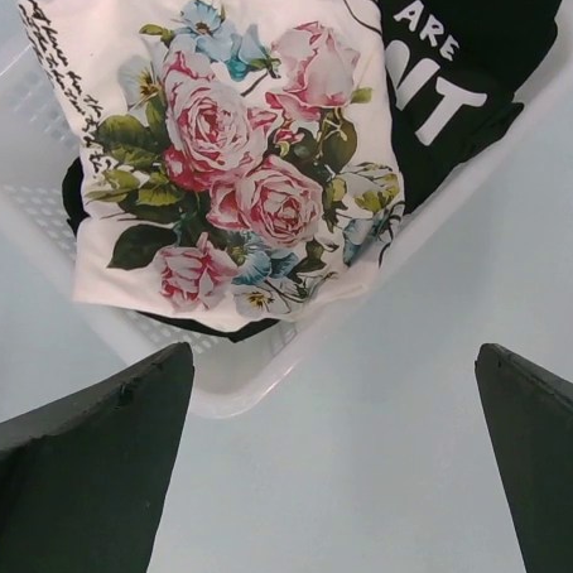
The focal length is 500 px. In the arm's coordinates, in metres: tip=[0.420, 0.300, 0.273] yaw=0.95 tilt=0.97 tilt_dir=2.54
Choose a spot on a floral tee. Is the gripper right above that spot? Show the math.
Floral tee: at (232, 179)
Going straight down, the gripper lands at: (343, 342)
Error right in the picture ≈ -0.065 m
Error up in the picture ≈ 0.097 m
Picture right, in the arm's axes = (cos(yaw), sin(yaw)) = (cos(0.95), sin(0.95)) = (0.582, 0.813)
Picture up, in the arm's axes = (-sin(yaw), cos(yaw)) = (-0.813, 0.582)
Move = error right × picture right + error up × picture up = -0.065 × (0.582, 0.813) + 0.097 × (-0.813, 0.582) = (-0.117, 0.004) m
Goal = tip + move = (0.420, 0.300) + (-0.117, 0.004) = (0.303, 0.304) m
Distance to move = √((-0.117)² + 0.004²) = 0.117 m
Lined up (within 0.02 m)? 0.117 ≥ 0.02, so no
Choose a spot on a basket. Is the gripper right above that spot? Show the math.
Basket: at (232, 391)
Going straight down, the gripper lands at: (343, 342)
Error right in the picture ≈ -0.066 m
Error up in the picture ≈ -0.029 m
Picture right, in the arm's axes = (cos(yaw), sin(yaw)) = (cos(0.95), sin(0.95)) = (0.582, 0.813)
Picture up, in the arm's axes = (-sin(yaw), cos(yaw)) = (-0.813, 0.582)
Move = error right × picture right + error up × picture up = -0.066 × (0.582, 0.813) + (-0.029) × (-0.813, 0.582) = (-0.015, -0.071) m
Goal = tip + move = (0.420, 0.300) + (-0.015, -0.071) = (0.405, 0.229) m
Distance to move = √((-0.015)² + (-0.071)²) = 0.073 m
Lined up (within 0.02 m)? 0.073 ≥ 0.02, so no
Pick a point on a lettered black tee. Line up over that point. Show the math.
Lettered black tee: at (458, 78)
Going straight down, the gripper lands at: (343, 342)
Error right in the picture ≈ 0.074 m
Error up in the picture ≈ 0.166 m
Picture right, in the arm's axes = (cos(yaw), sin(yaw)) = (cos(0.95), sin(0.95)) = (0.582, 0.813)
Picture up, in the arm's axes = (-sin(yaw), cos(yaw)) = (-0.813, 0.582)
Move = error right × picture right + error up × picture up = 0.074 × (0.582, 0.813) + 0.166 × (-0.813, 0.582) = (-0.092, 0.157) m
Goal = tip + move = (0.420, 0.300) + (-0.092, 0.157) = (0.328, 0.457) m
Distance to move = √((-0.092)² + 0.157²) = 0.182 m
Lined up before moving (within 0.02 m)? 0.182 ≥ 0.02, so no
